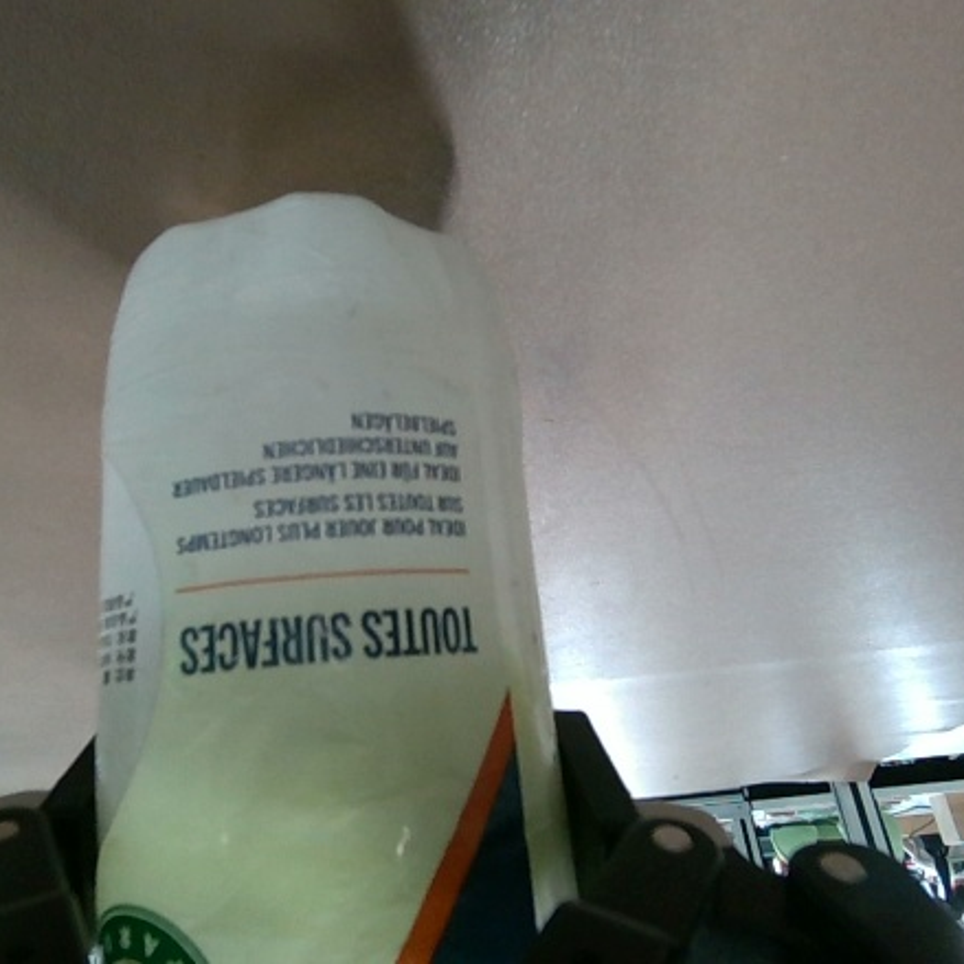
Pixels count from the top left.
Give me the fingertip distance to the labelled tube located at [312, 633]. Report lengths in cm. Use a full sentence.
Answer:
The Euclidean distance from the gripper fingertips to the labelled tube located at [312, 633] is 6.4 cm.
